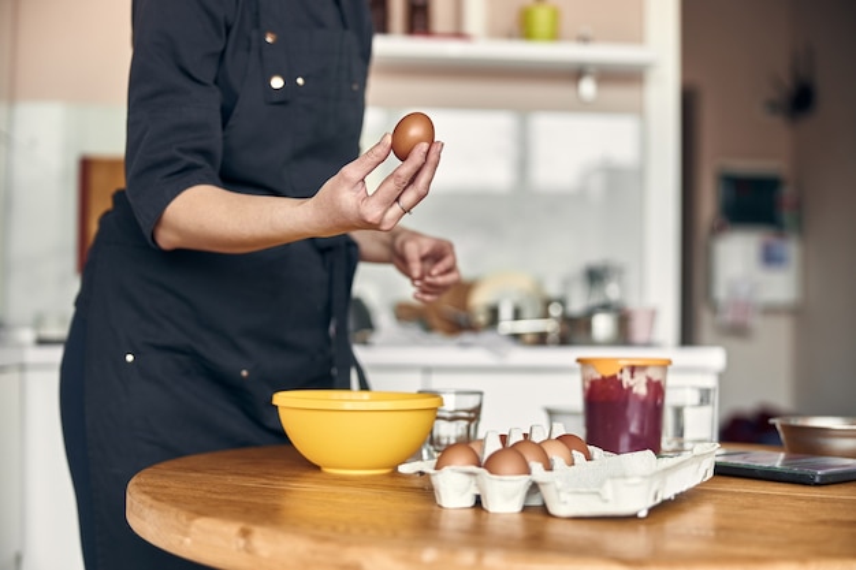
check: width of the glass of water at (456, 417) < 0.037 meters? Nope.
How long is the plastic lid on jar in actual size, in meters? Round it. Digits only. 0.1
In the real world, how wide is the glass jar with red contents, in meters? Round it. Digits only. 0.1
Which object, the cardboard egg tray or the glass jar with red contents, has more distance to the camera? glass jar with red contents
